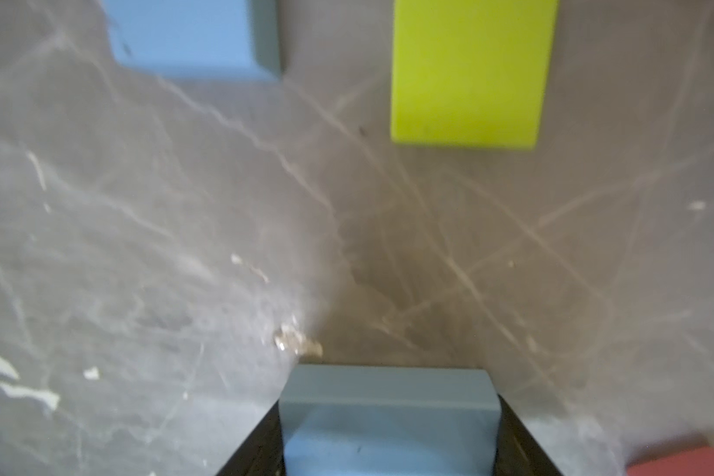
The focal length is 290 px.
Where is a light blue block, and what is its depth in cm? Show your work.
Location: (376, 426)
Opposite edges: (281, 423), (497, 430)
Apparent size = √((497 - 281)² + (430 - 423)²) = 216 px
Physical size ≈ 5.8 cm
Distance from the camera = focal length · physical size / apparent size = 290 · 5.8 / 216 = 7.8 cm
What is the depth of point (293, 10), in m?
0.068
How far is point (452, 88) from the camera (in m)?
0.060
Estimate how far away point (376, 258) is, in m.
0.084
